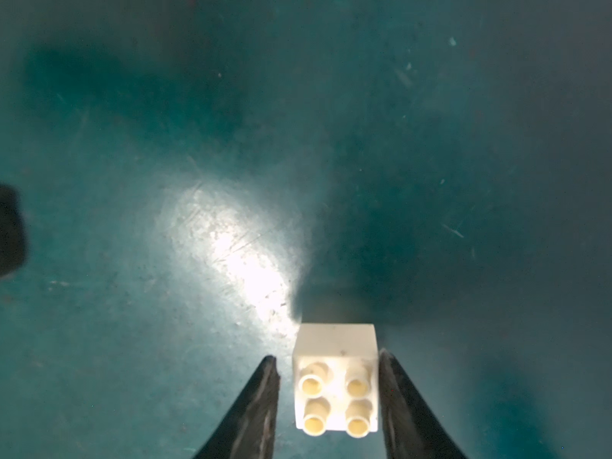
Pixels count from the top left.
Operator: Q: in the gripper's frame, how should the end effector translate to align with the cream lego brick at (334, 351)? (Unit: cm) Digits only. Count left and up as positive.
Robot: -0.4, +0.8
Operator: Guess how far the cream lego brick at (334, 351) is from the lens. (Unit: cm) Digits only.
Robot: 9.4
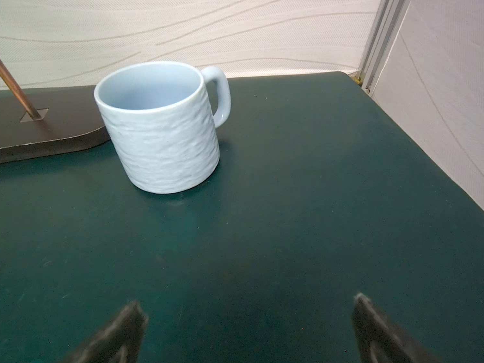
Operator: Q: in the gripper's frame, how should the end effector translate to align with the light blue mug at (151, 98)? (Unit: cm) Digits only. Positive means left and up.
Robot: +9.8, +6.6
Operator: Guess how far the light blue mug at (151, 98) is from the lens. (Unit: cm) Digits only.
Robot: 22.8
